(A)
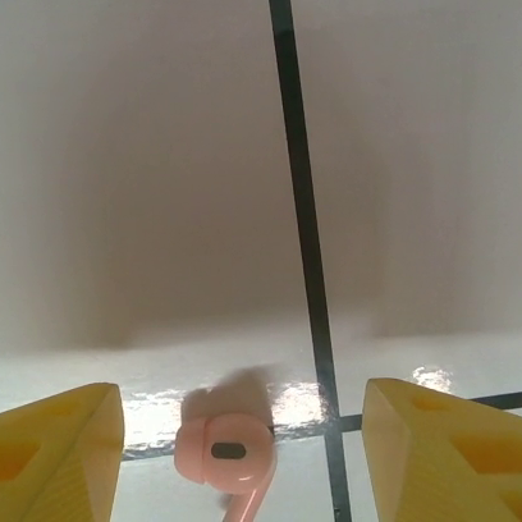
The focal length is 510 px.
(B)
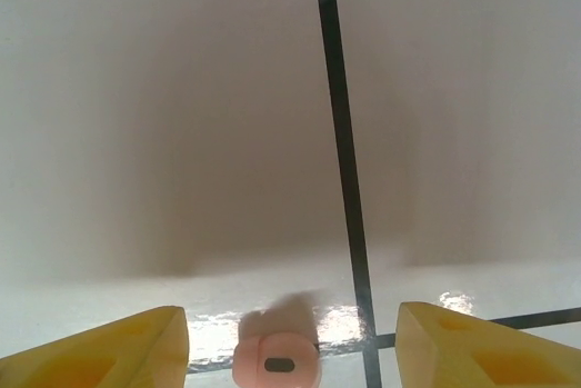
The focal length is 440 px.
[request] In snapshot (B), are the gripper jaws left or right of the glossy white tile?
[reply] left
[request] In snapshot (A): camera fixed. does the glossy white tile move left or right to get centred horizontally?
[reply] left
